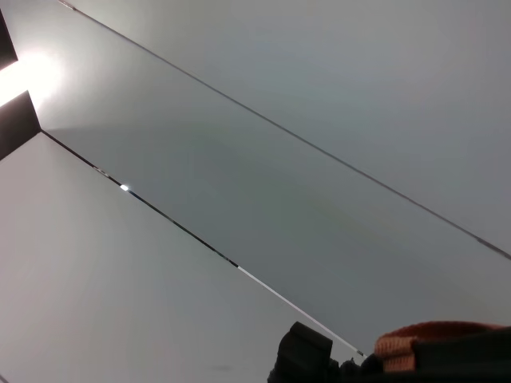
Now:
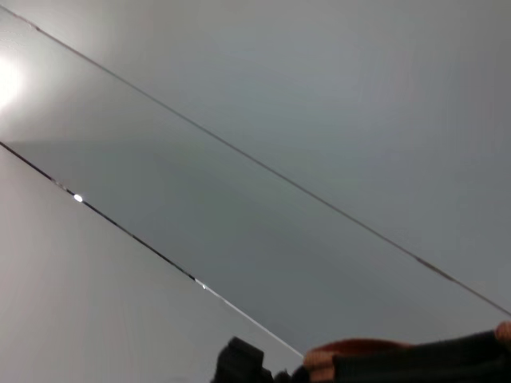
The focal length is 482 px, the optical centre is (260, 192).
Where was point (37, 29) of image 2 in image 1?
[75, 9]
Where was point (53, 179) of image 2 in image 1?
[95, 167]
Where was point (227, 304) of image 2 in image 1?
[272, 291]
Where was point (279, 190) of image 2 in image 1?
[328, 170]
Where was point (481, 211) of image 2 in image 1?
out of view
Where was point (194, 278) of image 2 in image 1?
[237, 266]
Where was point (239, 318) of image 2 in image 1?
[284, 306]
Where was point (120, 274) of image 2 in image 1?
[163, 260]
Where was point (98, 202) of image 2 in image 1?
[142, 190]
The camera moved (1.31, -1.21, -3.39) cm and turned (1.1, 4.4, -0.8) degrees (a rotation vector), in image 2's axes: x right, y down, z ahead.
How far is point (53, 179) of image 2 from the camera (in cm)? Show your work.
Same point in image 1: (95, 167)
Lens distortion: small
Corrected for the turn = (95, 167) rotated by (-1.1, -4.4, 0.8) degrees = (53, 173)
Shift in y = 173 - 179 = -6 px, too small to triangulate
Estimated depth ~ 102.4 cm
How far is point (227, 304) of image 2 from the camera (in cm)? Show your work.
Same point in image 1: (272, 291)
Lens distortion: small
Corrected for the turn = (272, 291) rotated by (-1.1, -4.4, 0.8) degrees = (233, 301)
Shift in x = 233 - 227 = 6 px, too small to triangulate
Estimated depth ~ 94.3 cm
